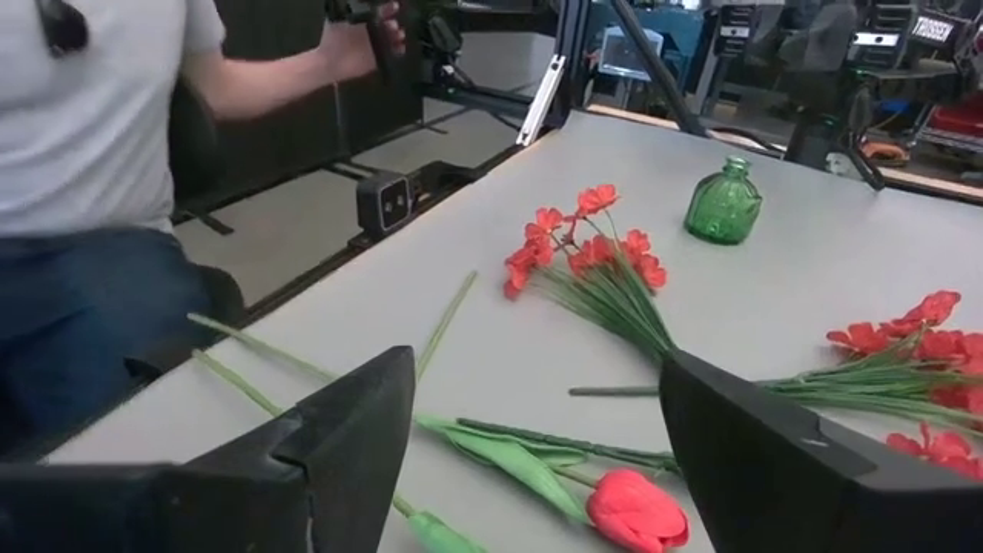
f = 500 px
The long green leaf at <503, 452> — how far ahead of the fingertips along the approach axis? Say it as you would aloud.
twelve centimetres
To get the tool pointing straight at the long green leaf at <503, 452>, which way do I go and by how much? Say it as you would aloud.
left by one centimetre, down by thirteen centimetres
